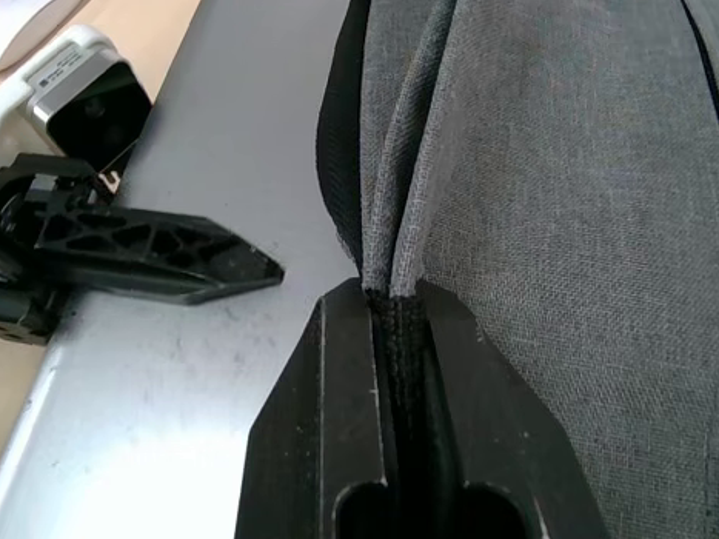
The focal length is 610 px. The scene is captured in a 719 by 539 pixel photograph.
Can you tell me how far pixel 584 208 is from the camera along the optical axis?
0.120 meters

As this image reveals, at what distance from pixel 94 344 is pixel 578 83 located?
0.489 ft

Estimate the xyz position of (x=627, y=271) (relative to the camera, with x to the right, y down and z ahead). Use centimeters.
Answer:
(4.8, 0.0, 11.1)

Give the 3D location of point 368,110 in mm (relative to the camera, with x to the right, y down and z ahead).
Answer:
(1, -29, 108)

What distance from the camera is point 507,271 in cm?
11.0

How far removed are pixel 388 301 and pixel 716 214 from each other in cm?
7.7

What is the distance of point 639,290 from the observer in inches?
4.30

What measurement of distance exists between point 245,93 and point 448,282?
137 millimetres

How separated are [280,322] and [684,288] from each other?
3.72 inches

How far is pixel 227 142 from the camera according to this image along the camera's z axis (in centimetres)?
20.4

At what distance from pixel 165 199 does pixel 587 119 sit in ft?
0.428

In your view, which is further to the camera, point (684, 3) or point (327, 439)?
point (684, 3)

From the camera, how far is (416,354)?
0.260 ft

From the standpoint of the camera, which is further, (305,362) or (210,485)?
(210,485)

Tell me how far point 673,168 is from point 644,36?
54mm

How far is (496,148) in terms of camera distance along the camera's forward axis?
0.130 metres

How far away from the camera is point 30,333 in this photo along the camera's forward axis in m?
0.179

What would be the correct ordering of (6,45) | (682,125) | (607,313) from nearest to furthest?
(607,313) < (682,125) < (6,45)

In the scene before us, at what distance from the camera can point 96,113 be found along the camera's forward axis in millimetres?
212

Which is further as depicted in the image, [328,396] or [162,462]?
[162,462]

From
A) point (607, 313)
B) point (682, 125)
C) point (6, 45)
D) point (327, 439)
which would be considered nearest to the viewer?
point (327, 439)

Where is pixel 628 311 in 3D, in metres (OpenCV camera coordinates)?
(0.046, 0.007, 0.107)

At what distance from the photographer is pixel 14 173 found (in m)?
0.186
